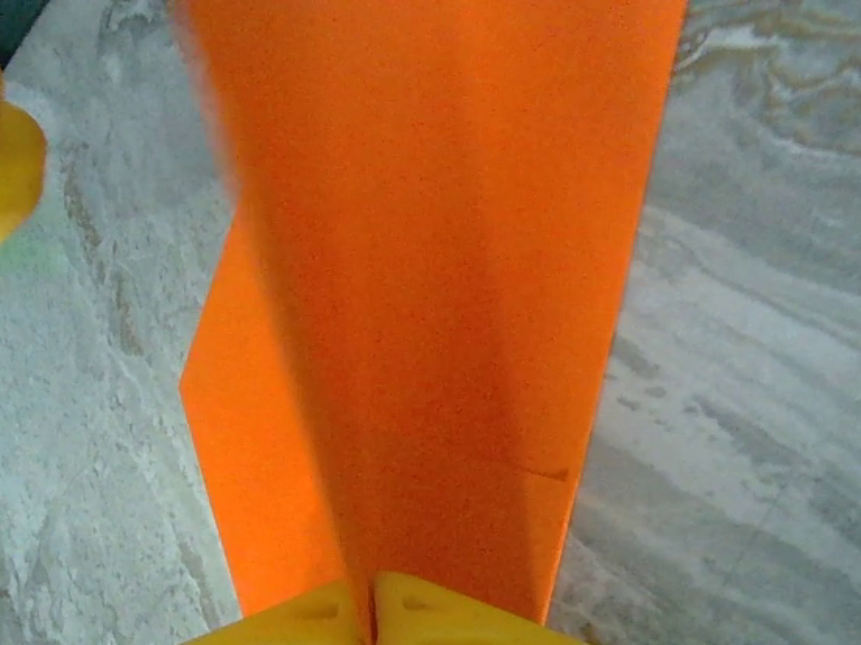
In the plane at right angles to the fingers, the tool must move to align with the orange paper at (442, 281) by 1 cm right and 4 cm up.
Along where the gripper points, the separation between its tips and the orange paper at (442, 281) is 4 cm.
